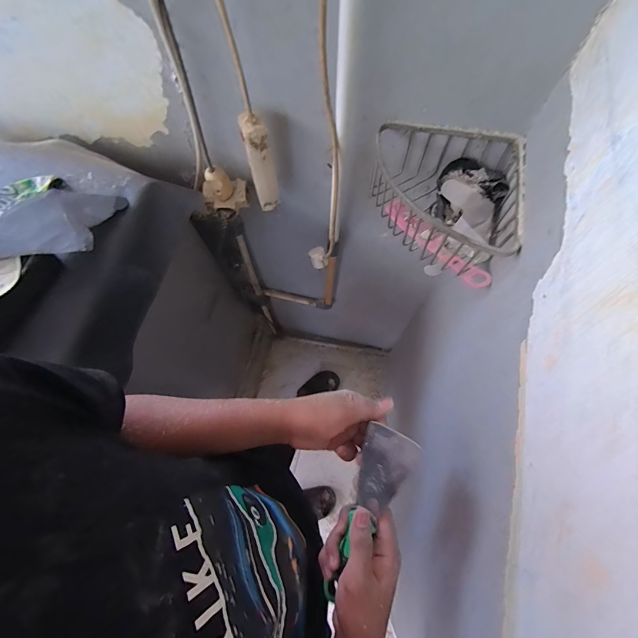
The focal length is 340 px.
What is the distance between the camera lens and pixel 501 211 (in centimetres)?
49.4

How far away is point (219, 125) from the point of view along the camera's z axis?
1.874 ft

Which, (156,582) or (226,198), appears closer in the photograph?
(156,582)

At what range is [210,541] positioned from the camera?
24.6cm

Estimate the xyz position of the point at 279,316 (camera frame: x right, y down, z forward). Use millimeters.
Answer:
(-156, -11, 1359)

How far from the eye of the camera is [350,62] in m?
0.414

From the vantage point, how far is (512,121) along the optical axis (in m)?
0.470

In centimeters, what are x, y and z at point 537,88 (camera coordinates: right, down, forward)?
(27.8, -29.3, 43.2)

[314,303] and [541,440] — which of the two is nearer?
[541,440]

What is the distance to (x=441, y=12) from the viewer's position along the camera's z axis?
381mm

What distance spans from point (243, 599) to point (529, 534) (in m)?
0.233

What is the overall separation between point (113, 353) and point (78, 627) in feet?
1.569

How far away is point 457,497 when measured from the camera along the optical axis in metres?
0.442

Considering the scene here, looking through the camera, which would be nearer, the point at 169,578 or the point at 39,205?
the point at 169,578

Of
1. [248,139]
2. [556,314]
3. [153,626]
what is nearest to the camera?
[153,626]

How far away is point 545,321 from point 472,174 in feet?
1.024

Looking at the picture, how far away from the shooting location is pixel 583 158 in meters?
0.322

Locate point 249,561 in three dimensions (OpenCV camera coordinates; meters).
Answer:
(-0.058, 0.205, 0.287)

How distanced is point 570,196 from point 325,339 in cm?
118.2

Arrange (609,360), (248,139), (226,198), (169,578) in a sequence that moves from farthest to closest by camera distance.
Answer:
(226,198), (248,139), (609,360), (169,578)

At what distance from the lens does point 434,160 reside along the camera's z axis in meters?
0.547

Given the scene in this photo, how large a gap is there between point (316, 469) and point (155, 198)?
3.713ft

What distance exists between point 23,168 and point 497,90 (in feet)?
2.514
